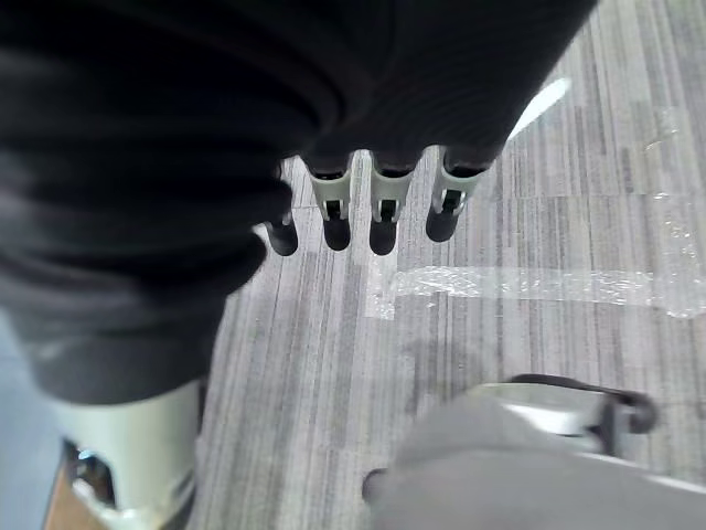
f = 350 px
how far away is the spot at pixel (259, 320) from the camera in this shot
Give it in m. 0.682 meters from the camera.
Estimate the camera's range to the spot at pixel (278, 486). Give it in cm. The depth is 60.6 centimeters.
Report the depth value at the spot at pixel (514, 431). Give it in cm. It's roughly 19.8 centimeters from the lens.
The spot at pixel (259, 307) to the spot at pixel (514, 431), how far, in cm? My estimate is 55.2 centimeters.
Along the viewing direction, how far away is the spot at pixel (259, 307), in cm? It's about 68.8 centimeters away.
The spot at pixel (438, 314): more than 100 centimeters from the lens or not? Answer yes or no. No.
